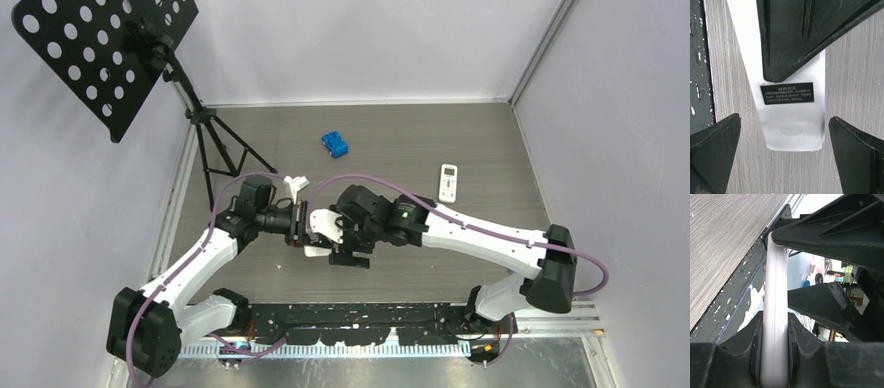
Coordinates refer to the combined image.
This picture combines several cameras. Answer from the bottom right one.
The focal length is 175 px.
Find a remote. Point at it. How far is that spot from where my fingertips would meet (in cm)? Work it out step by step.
Where the fingertips would meet: at (773, 313), depth ≈ 14.9 cm
Remote: at (775, 315), depth ≈ 11.1 cm
Forward = object depth − fingertip depth = 11.1 − 14.9 = -3.8 cm
Right of the fingertips ≈ 0.2 cm
Down from the fingertips ≈ -0.3 cm
Straight-line distance = √(forward² + right² + down²) = √((-3.8)² + 0.2² + (-0.3)²) = 3.8 cm
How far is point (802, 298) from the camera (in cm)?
19.7
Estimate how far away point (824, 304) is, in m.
0.190
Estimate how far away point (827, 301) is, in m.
0.193
